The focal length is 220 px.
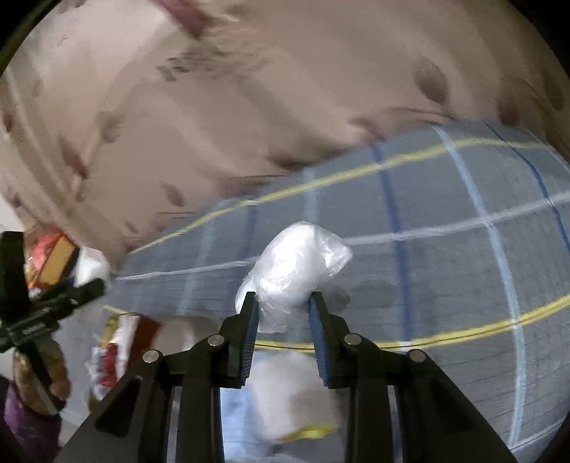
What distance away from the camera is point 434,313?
0.141m

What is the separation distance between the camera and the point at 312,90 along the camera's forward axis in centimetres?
24.2

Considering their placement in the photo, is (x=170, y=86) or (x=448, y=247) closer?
(x=448, y=247)

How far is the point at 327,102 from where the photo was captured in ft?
0.833

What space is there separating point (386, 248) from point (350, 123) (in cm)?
19.2

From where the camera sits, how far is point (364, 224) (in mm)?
231

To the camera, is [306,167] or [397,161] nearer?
[397,161]

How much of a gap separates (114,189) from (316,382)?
0.623 m

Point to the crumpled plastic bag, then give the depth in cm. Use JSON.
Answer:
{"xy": [292, 267], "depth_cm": 11.6}

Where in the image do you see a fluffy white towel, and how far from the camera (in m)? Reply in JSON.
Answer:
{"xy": [296, 392], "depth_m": 0.120}

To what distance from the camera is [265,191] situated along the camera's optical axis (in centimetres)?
35.8

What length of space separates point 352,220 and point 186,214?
408 millimetres

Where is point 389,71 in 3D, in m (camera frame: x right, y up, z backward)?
(0.139, 0.225, -0.199)

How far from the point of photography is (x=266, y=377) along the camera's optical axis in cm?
13.8

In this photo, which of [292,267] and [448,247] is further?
[448,247]

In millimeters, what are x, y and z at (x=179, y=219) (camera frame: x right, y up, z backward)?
(-267, 55, -514)

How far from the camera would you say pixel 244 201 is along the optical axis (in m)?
0.377

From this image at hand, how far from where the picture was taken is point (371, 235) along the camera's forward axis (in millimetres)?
219

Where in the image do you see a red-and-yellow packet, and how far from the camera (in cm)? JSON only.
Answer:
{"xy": [118, 353], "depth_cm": 24.5}

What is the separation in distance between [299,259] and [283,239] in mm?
15
